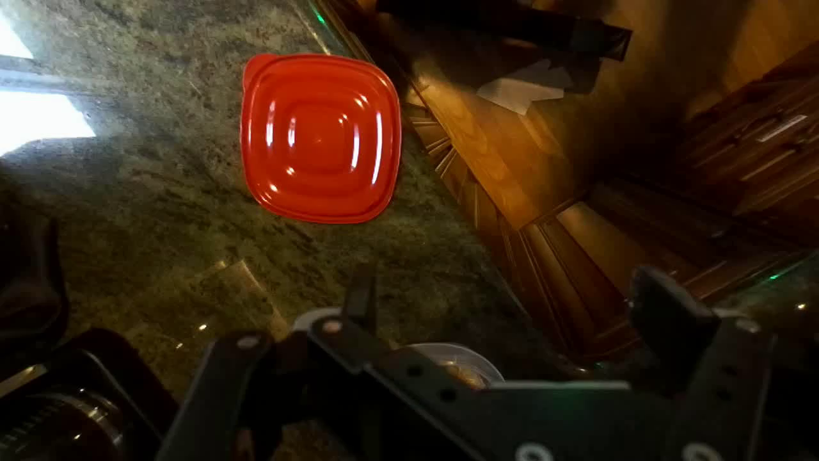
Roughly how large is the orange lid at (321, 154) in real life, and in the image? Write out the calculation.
Real span ≈ 16.5 cm
Edge pixels: (321, 54), (321, 223)
Apparent span = 223 − 54 = 169 px
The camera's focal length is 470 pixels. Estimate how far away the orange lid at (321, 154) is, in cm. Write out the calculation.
Distance from the camera = focal length × real span / apparent span = 470 × 16.5 / 169 = 45.9 cm
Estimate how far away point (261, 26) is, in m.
0.457
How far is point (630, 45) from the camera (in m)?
1.165
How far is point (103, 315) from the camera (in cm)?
57.0
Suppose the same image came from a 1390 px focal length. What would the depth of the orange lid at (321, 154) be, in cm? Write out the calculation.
Distance from the camera = focal length × real span / apparent span = 1390 × 16.5 / 169 = 135.7 cm
